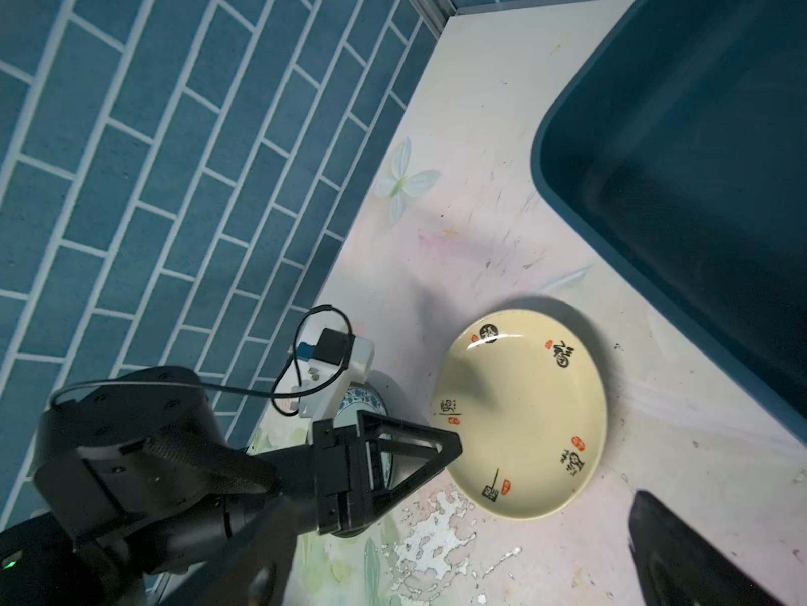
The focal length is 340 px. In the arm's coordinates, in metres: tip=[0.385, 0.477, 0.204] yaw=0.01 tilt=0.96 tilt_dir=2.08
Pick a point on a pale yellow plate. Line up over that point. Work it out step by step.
Pale yellow plate: pixel (524, 415)
Going straight down, the gripper lands at: (606, 470)
Gap right in the picture ≈ -0.059 m
Gap up in the picture ≈ 0.037 m
Picture right, in the arm's axes = (cos(yaw), sin(yaw)) = (cos(0.01), sin(0.01)) = (1.000, 0.010)
Picture up, in the arm's axes = (-sin(yaw), cos(yaw)) = (-0.010, 1.000)
Move = gap right × picture right + gap up × picture up = -0.059 × (1.000, 0.010) + 0.037 × (-0.010, 1.000) = (-0.059, 0.036) m
Target = tip + move = (0.385, 0.477) + (-0.059, 0.036) = (0.326, 0.513) m
Length of the move = √((-0.059)² + 0.036²) = 0.069 m
Lined up before the move (within 0.02 m)? 0.069 ≥ 0.02, so no
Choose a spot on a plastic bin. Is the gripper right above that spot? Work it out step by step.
Plastic bin: pixel (697, 158)
Going straight down, the gripper lands at: (606, 470)
Gap right in the picture ≈ 0.091 m
Gap up in the picture ≈ 0.196 m
Picture right, in the arm's axes = (cos(yaw), sin(yaw)) = (cos(0.01), sin(0.01)) = (1.000, 0.010)
Picture up, in the arm's axes = (-sin(yaw), cos(yaw)) = (-0.010, 1.000)
Move = gap right × picture right + gap up × picture up = 0.091 × (1.000, 0.010) + 0.196 × (-0.010, 1.000) = (0.089, 0.197) m
Target = tip + move = (0.385, 0.477) + (0.089, 0.197) = (0.474, 0.674) m
Length of the move = √(0.089² + 0.197²) = 0.216 m
Lined up (within 0.02 m)? 0.216 ≥ 0.02, so no
